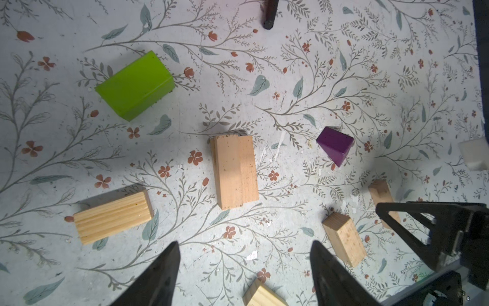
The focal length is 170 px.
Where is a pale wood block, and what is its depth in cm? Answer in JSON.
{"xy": [338, 225], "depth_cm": 23.7}
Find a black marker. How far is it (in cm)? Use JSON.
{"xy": [269, 13], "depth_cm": 22.1}
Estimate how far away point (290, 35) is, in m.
0.246
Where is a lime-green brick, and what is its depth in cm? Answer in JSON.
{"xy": [143, 82], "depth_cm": 16.3}
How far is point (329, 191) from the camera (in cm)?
26.3
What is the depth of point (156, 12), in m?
0.193
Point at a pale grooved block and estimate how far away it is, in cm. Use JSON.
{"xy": [107, 219], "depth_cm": 16.5}
